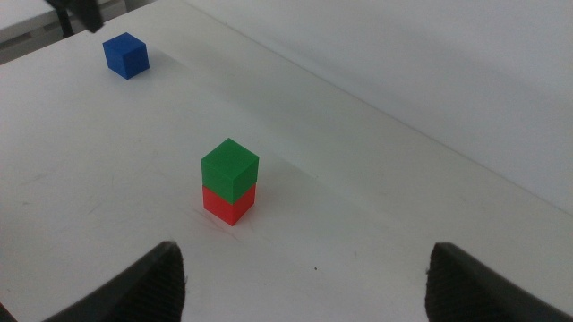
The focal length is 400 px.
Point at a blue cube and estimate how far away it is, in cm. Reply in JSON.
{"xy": [125, 55], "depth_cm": 66.4}
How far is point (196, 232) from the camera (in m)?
0.527
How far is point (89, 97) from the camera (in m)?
0.657
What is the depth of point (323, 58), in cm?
76.3
